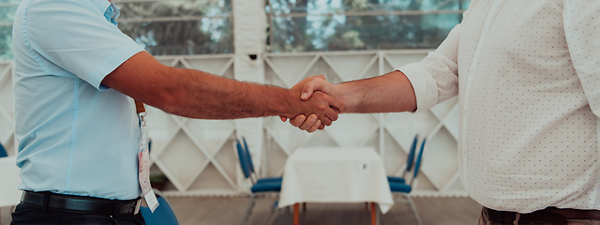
**Question:** Tell me how wide the shirt cuff is. In mm, please. Digits only.
**Answer:** 63

**Question:** Between the shirt cuff at pixel (421, 85) and the shirt sleeve at pixel (436, 73), what's the distance, in mm? Digits only.
**Answer:** 53

**Question:** Before I do anything, I need to know how wide the black belt at pixel (79, 203) is. In mm, please. Digits only.
**Answer:** 35

**Question:** Which one is closer up, the lanyard or the black belt at pixel (79, 203)?
**Answer:** black belt

